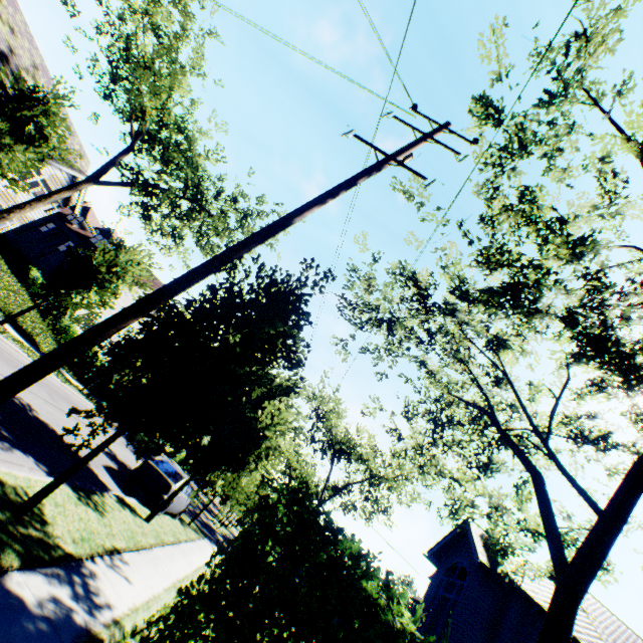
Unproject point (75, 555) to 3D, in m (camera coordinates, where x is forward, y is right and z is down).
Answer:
(5.51, -4.21, 4.00)

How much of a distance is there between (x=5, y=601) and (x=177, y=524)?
1321 cm

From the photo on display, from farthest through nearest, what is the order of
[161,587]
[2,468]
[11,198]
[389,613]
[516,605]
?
[11,198]
[516,605]
[161,587]
[2,468]
[389,613]

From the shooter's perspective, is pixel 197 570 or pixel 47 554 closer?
pixel 47 554

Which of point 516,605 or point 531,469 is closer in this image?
point 531,469

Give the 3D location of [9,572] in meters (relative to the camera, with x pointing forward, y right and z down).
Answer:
(3.95, -3.83, 3.08)

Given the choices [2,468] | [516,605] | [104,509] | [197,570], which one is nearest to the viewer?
[2,468]

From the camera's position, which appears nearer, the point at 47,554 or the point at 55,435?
the point at 47,554

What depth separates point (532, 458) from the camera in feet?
33.8

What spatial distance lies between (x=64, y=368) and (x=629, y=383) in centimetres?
2908

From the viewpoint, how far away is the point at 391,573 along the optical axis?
14.7 ft

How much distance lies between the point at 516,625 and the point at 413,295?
1369 centimetres

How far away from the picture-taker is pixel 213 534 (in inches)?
921

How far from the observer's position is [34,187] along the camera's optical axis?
95.8 ft

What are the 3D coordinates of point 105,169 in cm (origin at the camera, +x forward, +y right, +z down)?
(1970, -1321, -933)

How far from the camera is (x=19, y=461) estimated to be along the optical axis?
666 centimetres

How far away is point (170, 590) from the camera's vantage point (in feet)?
26.2

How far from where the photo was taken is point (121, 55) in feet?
55.4

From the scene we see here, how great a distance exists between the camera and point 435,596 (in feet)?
51.6

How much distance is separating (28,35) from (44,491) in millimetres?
35146

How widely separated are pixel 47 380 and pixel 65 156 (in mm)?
10248

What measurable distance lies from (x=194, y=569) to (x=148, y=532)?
9.33 ft

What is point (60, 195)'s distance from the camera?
18.0m
